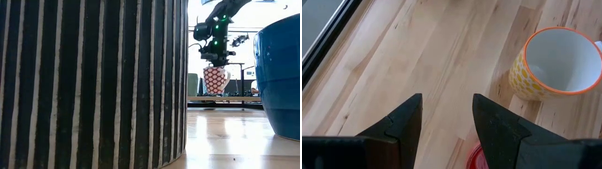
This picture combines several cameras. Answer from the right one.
Operator: Left or right: where is the yellow-dotted cream mug located at 559,68 relative to the jaws?
Robot: right
Operator: Forward gap along the tool axis between gripper tips and the yellow-dotted cream mug located at 559,68? Use cm. Leave out the unit.
Robot: 15.4
